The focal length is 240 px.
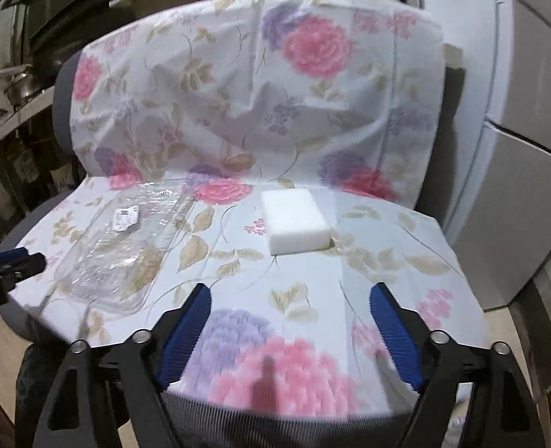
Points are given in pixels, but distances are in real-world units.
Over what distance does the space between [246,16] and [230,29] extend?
0.116ft

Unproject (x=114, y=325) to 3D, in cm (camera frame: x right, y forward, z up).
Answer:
(-16.1, 18.7, -9.9)

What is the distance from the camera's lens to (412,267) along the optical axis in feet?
0.780

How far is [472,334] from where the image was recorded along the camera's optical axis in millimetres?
157

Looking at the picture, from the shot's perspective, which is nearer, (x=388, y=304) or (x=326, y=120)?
(x=388, y=304)

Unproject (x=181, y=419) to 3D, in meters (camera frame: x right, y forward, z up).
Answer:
(-0.077, 0.137, -0.155)

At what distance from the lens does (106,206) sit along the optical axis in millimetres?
372

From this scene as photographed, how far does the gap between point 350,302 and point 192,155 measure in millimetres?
363

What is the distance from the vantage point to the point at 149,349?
66 mm

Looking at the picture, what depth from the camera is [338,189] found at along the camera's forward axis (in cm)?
40.3

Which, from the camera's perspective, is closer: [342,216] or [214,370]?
[214,370]

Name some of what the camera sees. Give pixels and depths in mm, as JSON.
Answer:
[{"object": "grey office chair", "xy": [287, 420], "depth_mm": 133}, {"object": "flowered white cloth", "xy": [311, 270], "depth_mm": 251}]

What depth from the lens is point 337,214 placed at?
0.338 metres

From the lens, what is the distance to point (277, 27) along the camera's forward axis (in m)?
0.293

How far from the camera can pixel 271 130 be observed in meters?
0.377

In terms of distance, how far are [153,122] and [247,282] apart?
13.29 inches

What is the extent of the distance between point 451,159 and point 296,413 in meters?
0.560

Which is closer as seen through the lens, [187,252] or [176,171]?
[187,252]
